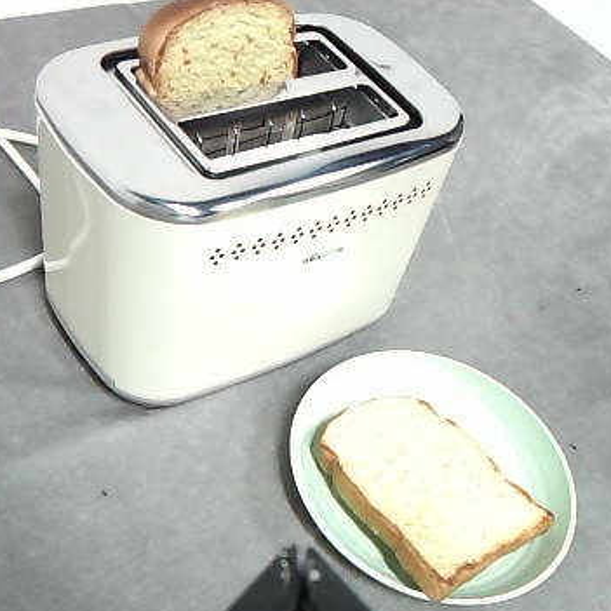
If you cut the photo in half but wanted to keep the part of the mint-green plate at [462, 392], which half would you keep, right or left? right
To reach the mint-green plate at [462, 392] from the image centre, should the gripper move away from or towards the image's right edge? towards
